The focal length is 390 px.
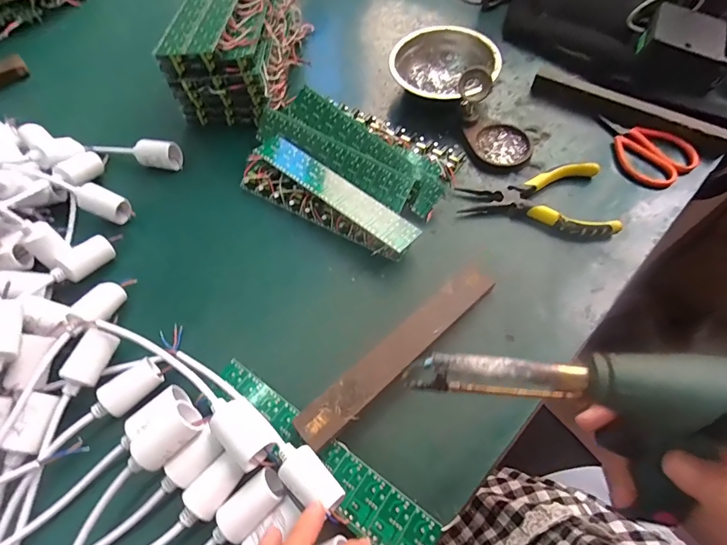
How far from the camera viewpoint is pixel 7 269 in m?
0.355

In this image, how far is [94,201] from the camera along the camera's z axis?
0.400 metres

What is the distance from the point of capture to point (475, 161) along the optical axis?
436 millimetres

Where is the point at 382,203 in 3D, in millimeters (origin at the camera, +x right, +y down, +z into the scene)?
(20, -70, 401)

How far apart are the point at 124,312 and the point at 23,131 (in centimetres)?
26.6

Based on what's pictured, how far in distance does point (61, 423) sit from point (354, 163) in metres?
0.346

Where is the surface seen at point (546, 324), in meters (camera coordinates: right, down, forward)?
(0.162, 0.046, 0.347)

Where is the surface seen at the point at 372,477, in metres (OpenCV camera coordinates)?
(0.007, 0.150, 0.286)

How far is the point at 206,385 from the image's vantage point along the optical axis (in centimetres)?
30.7

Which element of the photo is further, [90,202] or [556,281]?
[90,202]

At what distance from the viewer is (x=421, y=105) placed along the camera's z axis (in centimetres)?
48.0

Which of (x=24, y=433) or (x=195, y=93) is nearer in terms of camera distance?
(x=24, y=433)

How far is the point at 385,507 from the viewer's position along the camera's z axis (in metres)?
0.276

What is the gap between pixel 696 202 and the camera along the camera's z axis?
545mm

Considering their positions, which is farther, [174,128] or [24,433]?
[174,128]

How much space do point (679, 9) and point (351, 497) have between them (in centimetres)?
59.2

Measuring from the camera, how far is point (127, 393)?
12.40 inches

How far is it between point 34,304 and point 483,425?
0.399 metres

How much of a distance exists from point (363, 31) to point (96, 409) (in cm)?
78.6

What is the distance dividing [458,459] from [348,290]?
17.0 centimetres

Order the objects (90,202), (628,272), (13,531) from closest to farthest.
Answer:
(13,531) → (628,272) → (90,202)

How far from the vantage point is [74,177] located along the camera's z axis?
41.7cm

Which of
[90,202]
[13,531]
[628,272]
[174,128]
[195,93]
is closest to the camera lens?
[13,531]
